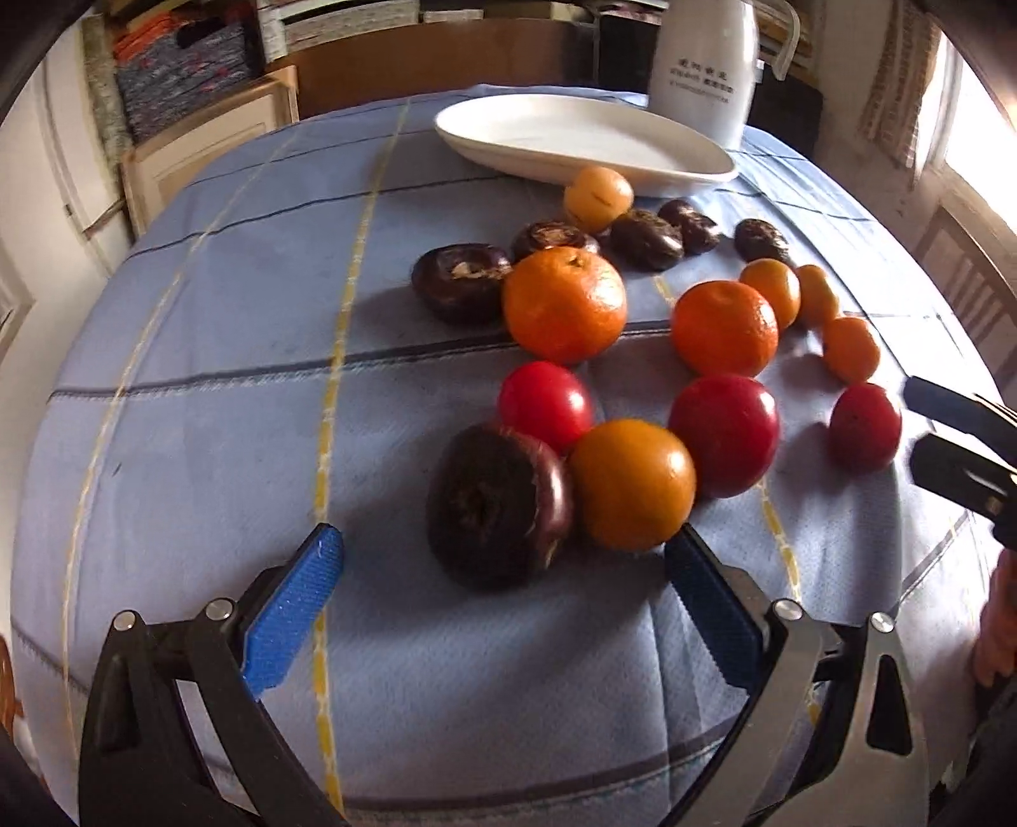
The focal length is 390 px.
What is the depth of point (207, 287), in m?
0.192
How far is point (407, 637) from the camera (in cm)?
10.0
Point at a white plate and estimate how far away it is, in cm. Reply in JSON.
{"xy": [527, 136], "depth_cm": 29.6}
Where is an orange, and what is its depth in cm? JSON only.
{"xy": [634, 475], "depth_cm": 9.5}
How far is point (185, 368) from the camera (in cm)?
15.6
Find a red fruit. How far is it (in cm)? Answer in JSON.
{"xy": [725, 417], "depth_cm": 10.3}
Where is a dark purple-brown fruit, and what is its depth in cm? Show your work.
Location: (499, 498)
Edges: (465, 584), (531, 437)
Size in pixels = √((531 − 465)² + (584 − 437)²) = 161 px
True size ≈ 4.3 cm
Depth = focal length × true size / size in pixels = 390 × 4.3 / 161 = 10.4 cm
